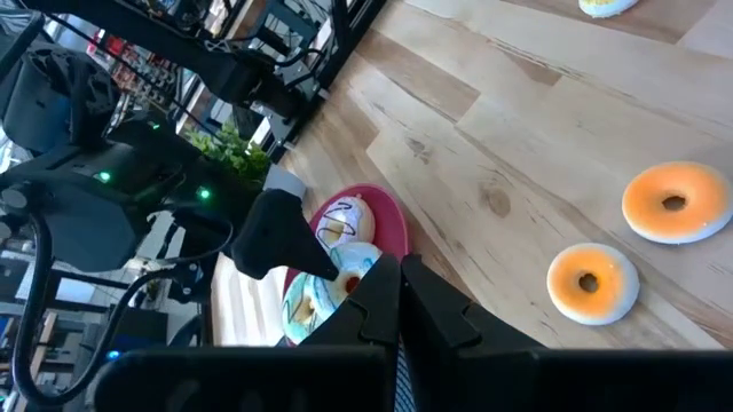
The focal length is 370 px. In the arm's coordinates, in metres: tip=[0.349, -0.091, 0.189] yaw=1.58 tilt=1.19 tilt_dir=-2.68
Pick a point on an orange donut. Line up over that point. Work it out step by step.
Orange donut: pixel (676, 207)
Going straight down, the gripper lands at: (627, 373)
Gap right in the picture ≈ 0.061 m
Gap up in the picture ≈ 0.077 m
Picture right, in the arm's axes = (cos(yaw), sin(yaw)) = (cos(1.58), sin(1.58)) = (-0.009, 1.000)
Picture up, in the arm's axes = (-sin(yaw), cos(yaw)) = (-1.000, -0.009)
Move = gap right × picture right + gap up × picture up = 0.061 × (-0.009, 1.000) + 0.077 × (-1.000, -0.009) = (-0.078, 0.060) m
New position = tip + move = (0.349, -0.091) + (-0.078, 0.060) = (0.271, -0.031) m
Length of the move = √((-0.078)² + 0.060²) = 0.098 m
Lined up already (within 0.02 m)? 0.098 ≥ 0.02, so no
